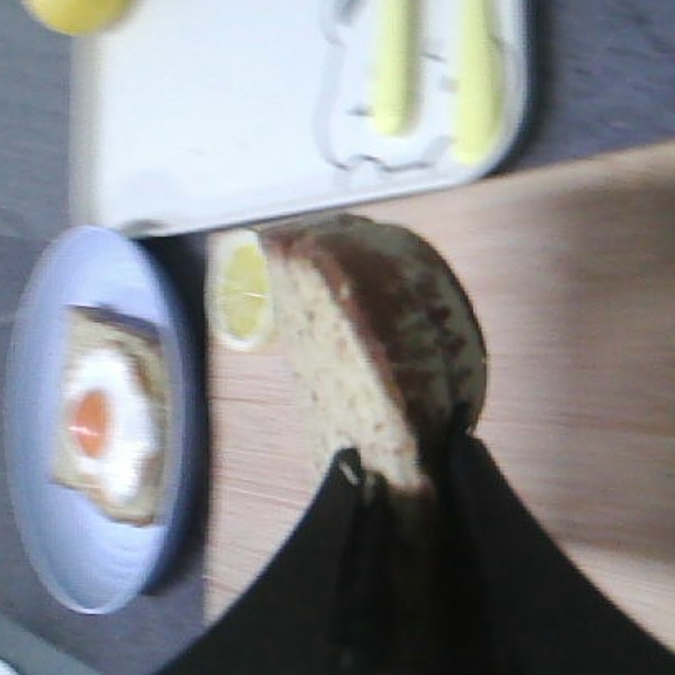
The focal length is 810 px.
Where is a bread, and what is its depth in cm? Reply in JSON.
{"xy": [113, 359], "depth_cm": 43.8}
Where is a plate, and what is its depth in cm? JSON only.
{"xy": [91, 560], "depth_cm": 48.1}
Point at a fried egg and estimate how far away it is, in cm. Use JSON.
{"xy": [110, 439], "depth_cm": 43.2}
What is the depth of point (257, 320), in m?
0.371
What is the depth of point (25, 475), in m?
0.537
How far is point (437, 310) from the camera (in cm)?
11.2
